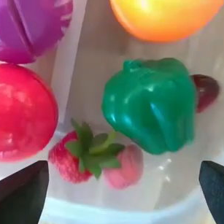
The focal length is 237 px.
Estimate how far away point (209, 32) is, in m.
0.135
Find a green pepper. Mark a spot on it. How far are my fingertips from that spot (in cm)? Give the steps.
Where the fingertips would meet: pixel (130, 173), depth: about 11.0 cm
Green pepper: pixel (150, 104), depth: about 10.5 cm
Ahead = object depth - fingertip depth = 10.5 - 11.0 = -0.5 cm
Right of the fingertips: about 0.9 cm
Down from the fingertips: about -3.1 cm
Distance = sqrt(ahead^2 + right^2 + down^2) = sqrt((-0.5)^2 + 0.9^2 + (-3.1)^2) = 3.3 cm
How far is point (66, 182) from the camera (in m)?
0.179
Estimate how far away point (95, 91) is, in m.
0.150
